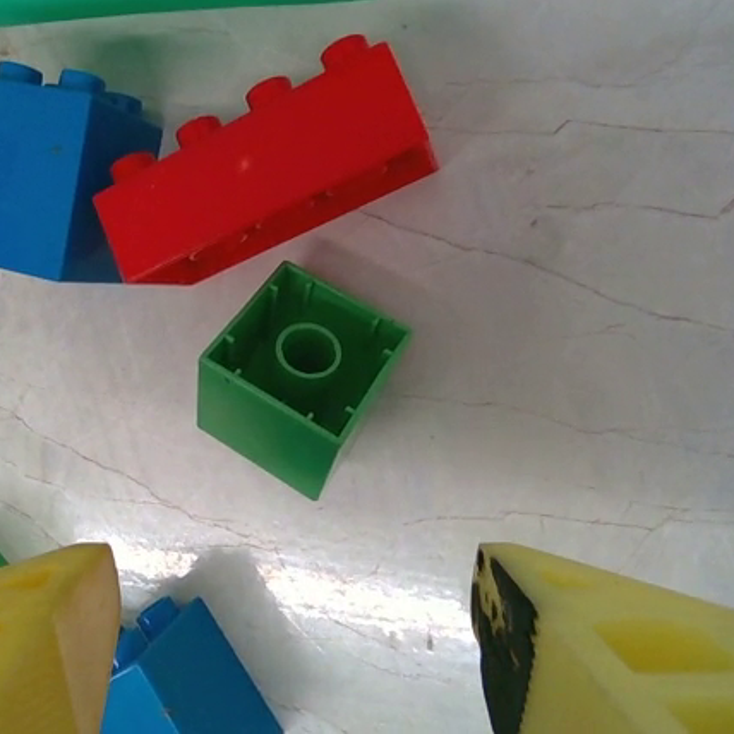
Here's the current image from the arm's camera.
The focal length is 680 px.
**Question:** Toward the blue brick at (x=38, y=146) in the image: is the green lego at (x=300, y=364) moved up or down?
**Answer:** Up

**Question:** Is the blue brick at (x=38, y=146) to the right of the parallel jaws?
**Answer:** Nope

**Question:** To bring the blue brick at (x=38, y=146) to the green lego at (x=300, y=364), is the motion to the right or to the left in the image?
**Answer:** Right

